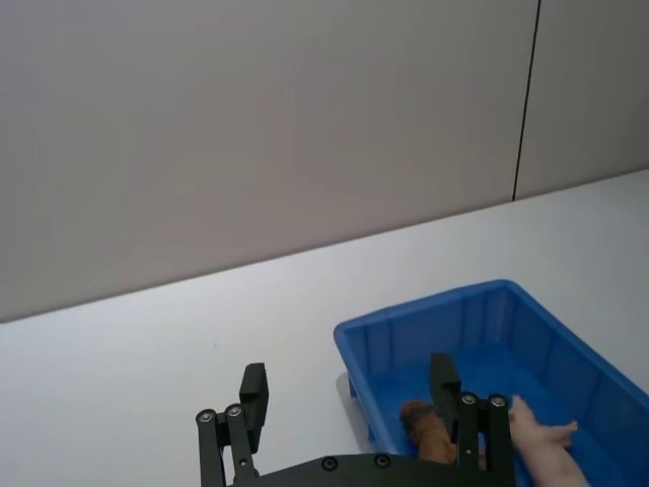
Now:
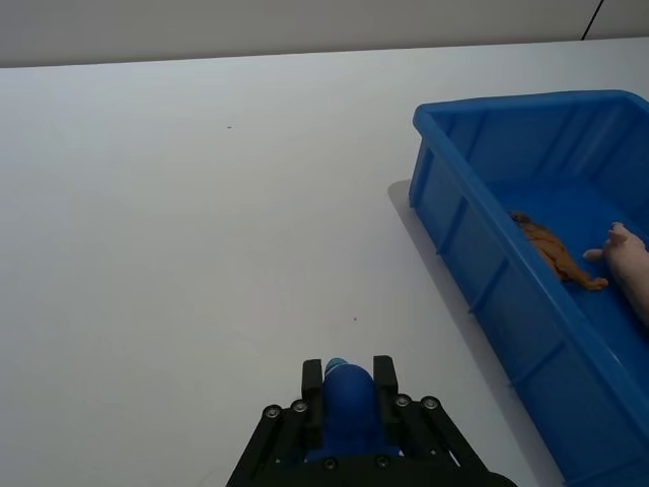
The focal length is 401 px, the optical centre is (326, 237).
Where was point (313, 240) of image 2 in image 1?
[274, 438]
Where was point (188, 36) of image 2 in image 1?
[190, 261]
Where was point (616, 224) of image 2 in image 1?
[514, 398]
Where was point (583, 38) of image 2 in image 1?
[513, 197]
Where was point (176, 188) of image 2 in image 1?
[172, 402]
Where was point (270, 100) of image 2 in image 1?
[250, 308]
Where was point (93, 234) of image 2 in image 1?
[107, 455]
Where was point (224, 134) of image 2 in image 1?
[212, 346]
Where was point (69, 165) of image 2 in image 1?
[95, 394]
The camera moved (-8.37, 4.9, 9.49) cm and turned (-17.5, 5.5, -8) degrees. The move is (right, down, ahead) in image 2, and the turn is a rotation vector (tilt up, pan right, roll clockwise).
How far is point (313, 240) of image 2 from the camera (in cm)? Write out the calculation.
Match in image 1: (274, 438)
Lens distortion: small
Corrected for the turn = (274, 438) rotated by (17.5, -5.5, 8) degrees = (223, 293)
Disparity in x = 223 - 313 = -90 px
Pixels from centre = 223 - 326 = -103 px
Depth = (focal length × move right - pixels from centre × move ahead) / disparity = (401 × (-8.37) - (-103) × 9.49) / (-90) = (-3356.37 - (-977.47)) / (-90) = -2378.9 / (-90) = 26.4 cm
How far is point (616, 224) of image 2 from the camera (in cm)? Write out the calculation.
Match in image 1: (514, 398)
Lens distortion: small
Corrected for the turn = (514, 398) rotated by (17.5, -5.5, 8) degrees = (444, 284)
Disparity in x = 444 - 616 = -172 px
Pixels from centre = 444 - 326 = 118 px
Depth = (focal length × move right - pixels from centre × move ahead) / disparity = (401 × (-8.37) - 118 × 9.49) / (-172) = (-3356.37 - 1119.82) / (-172) = -4476.19 / (-172) = 26.0 cm
